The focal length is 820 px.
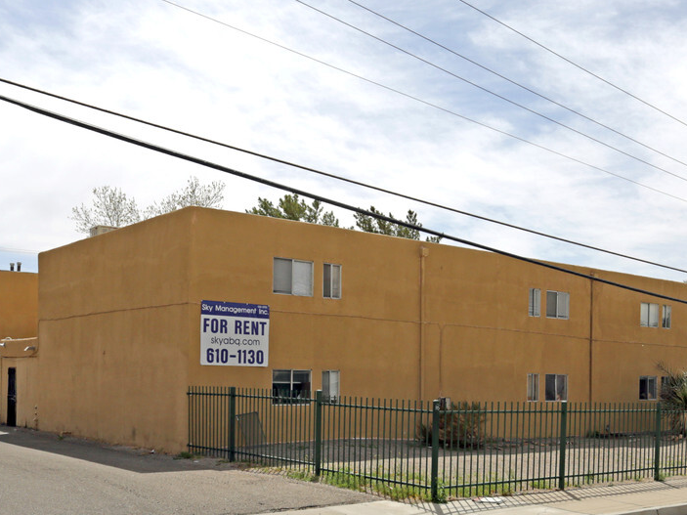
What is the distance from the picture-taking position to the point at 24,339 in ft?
95.5

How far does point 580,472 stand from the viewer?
1500 centimetres

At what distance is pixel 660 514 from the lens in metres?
12.3

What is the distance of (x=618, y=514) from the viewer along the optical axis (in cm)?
1169

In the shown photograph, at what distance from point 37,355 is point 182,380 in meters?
10.1

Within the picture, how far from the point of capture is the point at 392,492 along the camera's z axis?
42.3 ft

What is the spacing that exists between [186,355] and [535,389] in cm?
1268

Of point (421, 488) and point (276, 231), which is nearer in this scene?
point (421, 488)

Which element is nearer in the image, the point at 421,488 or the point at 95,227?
the point at 421,488

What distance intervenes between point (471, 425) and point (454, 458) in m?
1.23

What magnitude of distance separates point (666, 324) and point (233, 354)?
19.2 metres

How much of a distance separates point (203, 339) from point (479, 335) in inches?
369

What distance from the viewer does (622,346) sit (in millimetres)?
29351

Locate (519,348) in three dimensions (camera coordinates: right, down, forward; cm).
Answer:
(569, 294, 2606)

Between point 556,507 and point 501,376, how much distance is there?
44.2 feet

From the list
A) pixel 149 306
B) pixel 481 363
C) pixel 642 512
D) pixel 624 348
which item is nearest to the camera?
pixel 642 512

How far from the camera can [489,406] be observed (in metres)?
24.6

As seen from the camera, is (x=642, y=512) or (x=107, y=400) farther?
(x=107, y=400)

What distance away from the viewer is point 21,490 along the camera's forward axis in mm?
12880

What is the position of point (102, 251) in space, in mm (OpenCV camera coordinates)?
(-6521, -138, 23214)

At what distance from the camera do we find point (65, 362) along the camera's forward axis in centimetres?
2508

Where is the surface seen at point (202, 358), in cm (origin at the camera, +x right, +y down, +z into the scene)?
(-317, 231, 1909)

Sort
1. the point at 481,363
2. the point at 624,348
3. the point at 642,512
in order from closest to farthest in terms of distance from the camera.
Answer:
the point at 642,512, the point at 481,363, the point at 624,348
